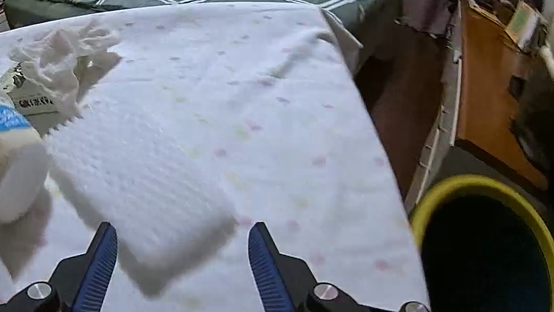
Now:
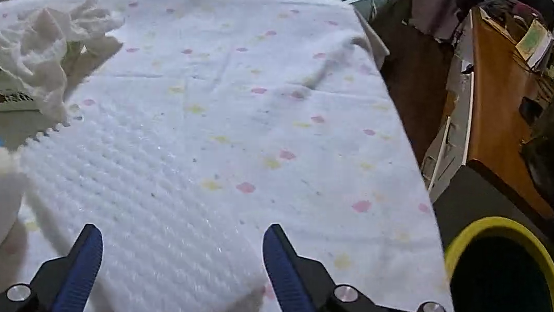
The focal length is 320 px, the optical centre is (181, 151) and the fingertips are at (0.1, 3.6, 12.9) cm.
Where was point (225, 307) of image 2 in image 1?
[208, 230]
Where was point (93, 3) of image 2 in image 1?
[95, 25]
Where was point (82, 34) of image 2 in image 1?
[88, 49]
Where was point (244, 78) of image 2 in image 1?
[221, 74]
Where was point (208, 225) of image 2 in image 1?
[192, 180]
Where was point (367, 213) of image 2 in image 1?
[325, 166]
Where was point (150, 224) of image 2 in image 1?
[146, 181]
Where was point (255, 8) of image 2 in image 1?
[233, 18]
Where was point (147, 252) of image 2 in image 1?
[144, 199]
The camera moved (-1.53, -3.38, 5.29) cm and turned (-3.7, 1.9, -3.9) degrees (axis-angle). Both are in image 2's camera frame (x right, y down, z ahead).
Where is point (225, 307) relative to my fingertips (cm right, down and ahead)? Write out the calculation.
In image 1: (208, 230)
Lens distortion: too large to triangulate
Depth by eye ≈ 13.7 cm
Right of the camera ≈ 2.1 cm
Down from the camera ≈ 7.3 cm
Offset = (right, down, depth) − fingertips = (2.1, 7.3, 13.7) − (0.1, 3.6, 12.9) = (2.0, 3.7, 0.8) cm
Would the fingertips close on that exact spot? no
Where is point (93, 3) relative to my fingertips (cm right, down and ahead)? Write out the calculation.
In image 1: (95, 25)
Lens distortion: too large to triangulate
Depth by eye ≈ 25.6 cm
Right of the camera ≈ -7.9 cm
Down from the camera ≈ -13.3 cm
Offset = (right, down, depth) − fingertips = (-7.9, -13.3, 25.6) − (0.1, 3.6, 12.9) = (-8.0, -16.9, 12.7) cm
Would the fingertips close on that exact spot? no
